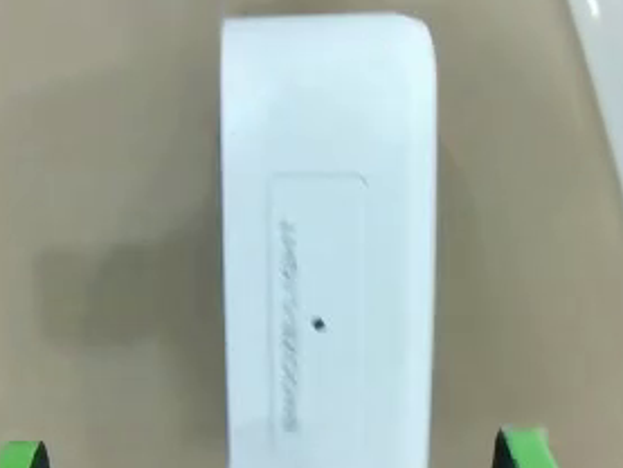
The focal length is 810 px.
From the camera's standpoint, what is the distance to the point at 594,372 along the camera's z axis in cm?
26.9

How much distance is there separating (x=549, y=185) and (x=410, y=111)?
9.8 centimetres

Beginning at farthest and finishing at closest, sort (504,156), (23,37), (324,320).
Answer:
(504,156) → (23,37) → (324,320)

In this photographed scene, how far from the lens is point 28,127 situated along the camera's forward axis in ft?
0.774

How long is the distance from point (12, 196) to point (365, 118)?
0.122 m

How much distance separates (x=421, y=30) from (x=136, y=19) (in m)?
0.097

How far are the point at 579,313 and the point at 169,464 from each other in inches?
5.67

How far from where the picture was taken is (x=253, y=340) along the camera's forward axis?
0.181 m

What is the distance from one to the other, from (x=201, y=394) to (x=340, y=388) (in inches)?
3.32

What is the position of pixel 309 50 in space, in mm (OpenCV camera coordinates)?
(0, -39, 174)

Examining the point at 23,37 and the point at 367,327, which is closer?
the point at 367,327

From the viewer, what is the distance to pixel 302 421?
0.185 m

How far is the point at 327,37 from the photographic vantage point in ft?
0.575

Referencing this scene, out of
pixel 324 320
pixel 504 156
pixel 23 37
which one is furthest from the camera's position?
pixel 504 156

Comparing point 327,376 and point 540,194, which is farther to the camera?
point 540,194

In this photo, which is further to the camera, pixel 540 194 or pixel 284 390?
pixel 540 194

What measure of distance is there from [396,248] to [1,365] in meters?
0.141

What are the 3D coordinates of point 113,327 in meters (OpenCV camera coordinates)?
(-0.061, 0.029, 0.249)

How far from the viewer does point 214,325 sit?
0.252 metres

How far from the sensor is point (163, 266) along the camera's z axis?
0.248 meters

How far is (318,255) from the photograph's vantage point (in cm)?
17.9

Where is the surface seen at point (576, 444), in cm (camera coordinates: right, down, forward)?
(9.4, 7.4, 27.3)

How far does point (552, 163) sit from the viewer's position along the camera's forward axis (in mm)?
255
